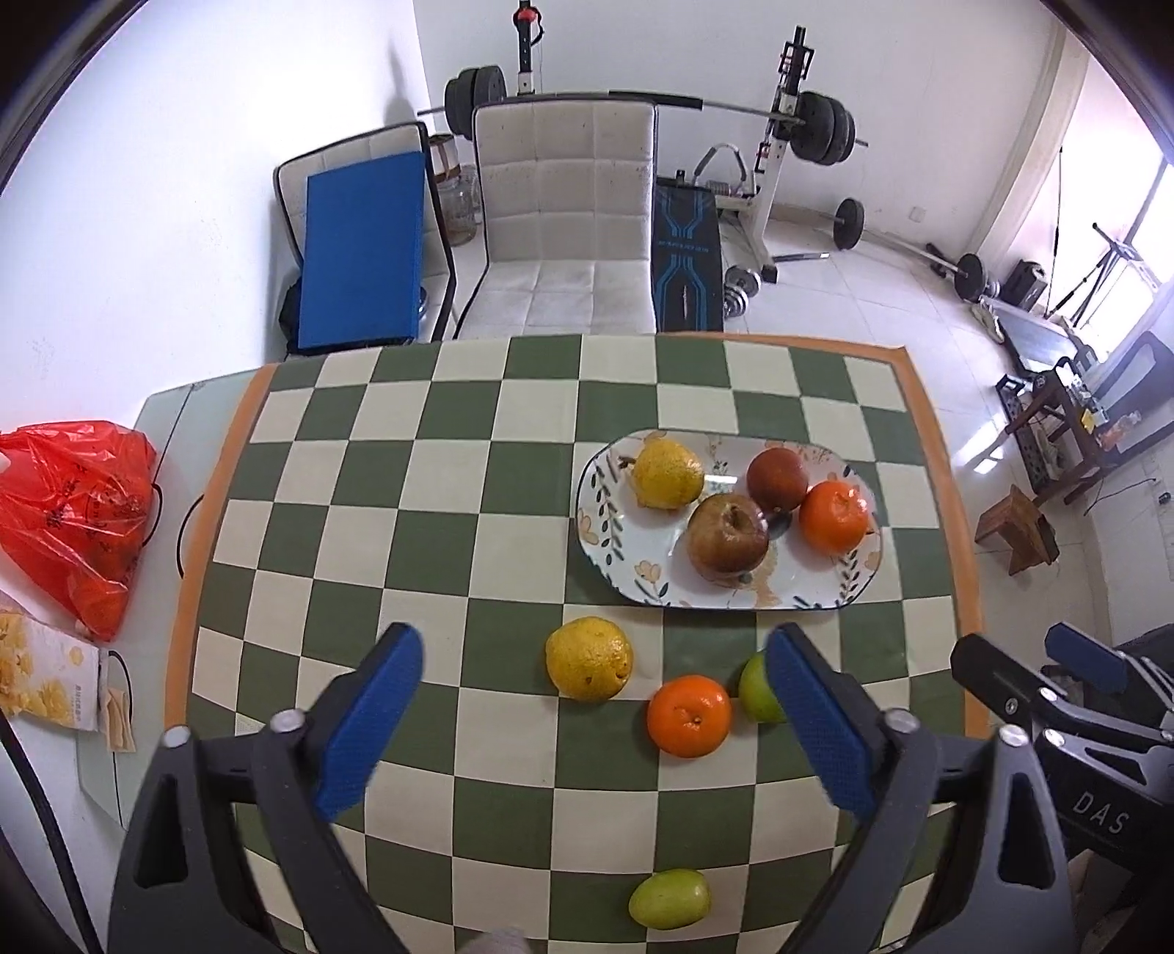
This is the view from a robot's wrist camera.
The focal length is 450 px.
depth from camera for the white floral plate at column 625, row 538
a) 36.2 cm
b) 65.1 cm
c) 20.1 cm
a
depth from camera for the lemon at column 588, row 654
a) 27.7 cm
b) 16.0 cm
a
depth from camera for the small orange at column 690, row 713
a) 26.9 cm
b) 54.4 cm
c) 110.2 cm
a
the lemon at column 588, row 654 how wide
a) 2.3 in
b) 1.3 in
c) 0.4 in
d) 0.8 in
a
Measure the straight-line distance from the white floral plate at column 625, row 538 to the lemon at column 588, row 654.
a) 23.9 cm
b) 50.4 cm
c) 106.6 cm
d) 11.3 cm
d
